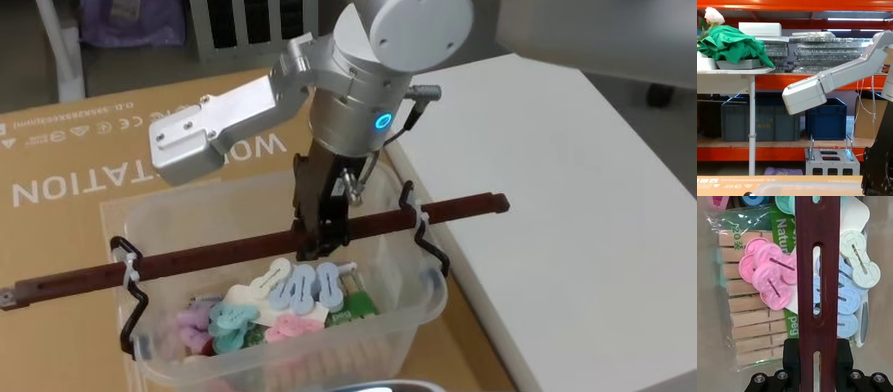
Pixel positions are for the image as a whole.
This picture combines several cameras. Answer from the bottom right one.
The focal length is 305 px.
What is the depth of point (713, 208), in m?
0.268
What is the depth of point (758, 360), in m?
0.302
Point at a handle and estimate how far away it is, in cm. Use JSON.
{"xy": [818, 223], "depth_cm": 14.0}
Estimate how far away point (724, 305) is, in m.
0.298
